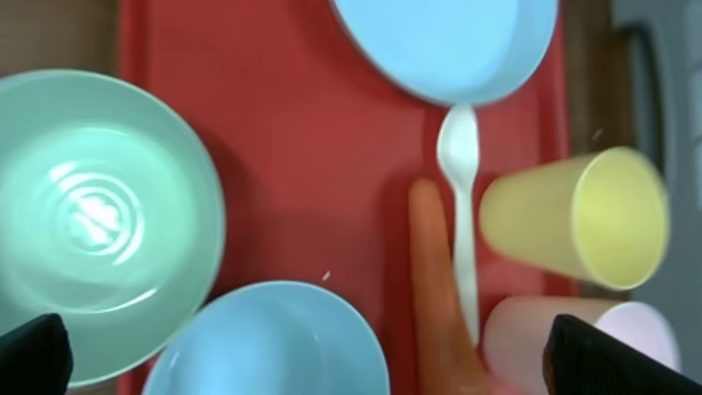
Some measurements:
| remaining stroke from the fingertips to the spoon at [458, 143] | 22 centimetres |
| tool tip to the pale blue bowl at [269, 371] along axis | 12 centimetres |
| the pale blue bowl at [269, 371] up/down offset (gripper frame) | Down: 15 centimetres |
| planar fingertip move to the carrot | Right: 8 centimetres, down: 16 centimetres |
| camera depth of the carrot | 27 centimetres |
